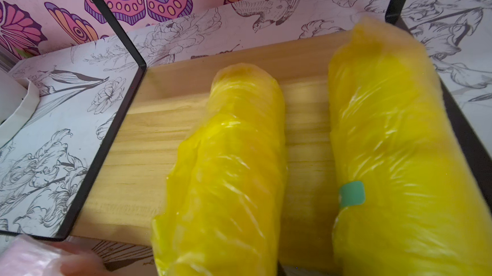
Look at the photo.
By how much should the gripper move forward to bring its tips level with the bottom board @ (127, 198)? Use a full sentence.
The along-axis distance from the fingertips to the bottom board @ (127, 198) works out to 6.3 cm.

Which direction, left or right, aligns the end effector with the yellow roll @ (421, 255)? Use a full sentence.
To reach the yellow roll @ (421, 255), the hand has to go right.

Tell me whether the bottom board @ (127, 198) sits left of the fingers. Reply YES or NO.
YES

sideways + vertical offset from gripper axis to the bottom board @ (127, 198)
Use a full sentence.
Move the gripper 9.0 cm to the left and 2.4 cm down.

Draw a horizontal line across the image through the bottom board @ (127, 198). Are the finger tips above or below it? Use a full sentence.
In the image, the finger tips are below the bottom board @ (127, 198).

